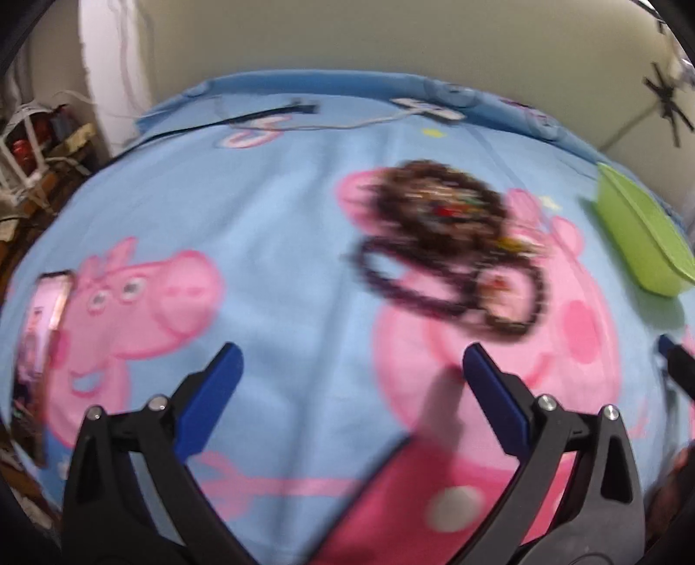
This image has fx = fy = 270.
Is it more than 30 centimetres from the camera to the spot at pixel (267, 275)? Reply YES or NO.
NO.
